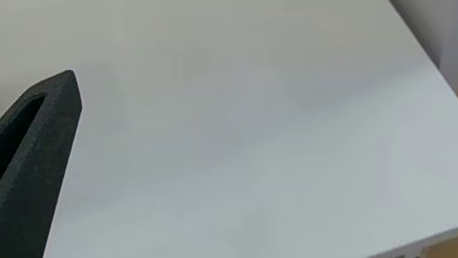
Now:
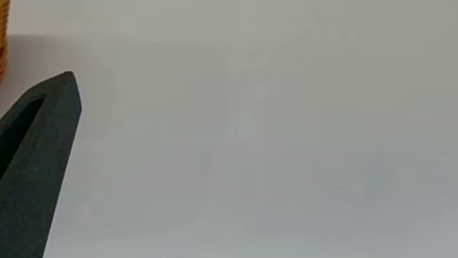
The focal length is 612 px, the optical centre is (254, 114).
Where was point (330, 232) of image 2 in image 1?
[213, 174]
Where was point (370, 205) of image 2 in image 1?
[232, 151]
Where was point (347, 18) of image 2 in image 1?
[191, 16]
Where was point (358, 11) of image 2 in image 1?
[197, 8]
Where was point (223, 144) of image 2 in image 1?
[135, 136]
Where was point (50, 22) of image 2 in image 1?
out of view
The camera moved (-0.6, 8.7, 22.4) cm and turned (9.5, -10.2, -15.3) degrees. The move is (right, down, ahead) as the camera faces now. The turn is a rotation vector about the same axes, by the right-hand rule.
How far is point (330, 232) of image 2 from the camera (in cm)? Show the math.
In image 1: (213, 174)
Lens distortion: small
With the camera's turn undone = (213, 174) rotated by (-9.5, 10.2, 15.3) degrees = (293, 280)
Shift in y = 280 − 232 = 48 px
Pixels from centre = 280 − 114 = 166 px
Depth = (focal length × move down − pixels from centre × move ahead) ÷ shift = (612 × 8.7 − 166 × 22.4) ÷ 48 = (5324.4 − 3718.4) ÷ 48 = 1606 ÷ 48 = 33.5 cm
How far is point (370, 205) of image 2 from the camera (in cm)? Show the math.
In image 1: (232, 151)
Lens distortion: small
With the camera's turn undone = (232, 151) rotated by (-9.5, 10.2, 15.3) degrees = (318, 262)
Shift in y = 262 − 205 = 57 px
Pixels from centre = 262 − 114 = 148 px
Depth = (focal length × move down − pixels from centre × move ahead) ÷ shift = (612 × 8.7 − 148 × 22.4) ÷ 57 = (5324.4 − 3315.2) ÷ 57 = 2009.2 ÷ 57 = 35.2 cm
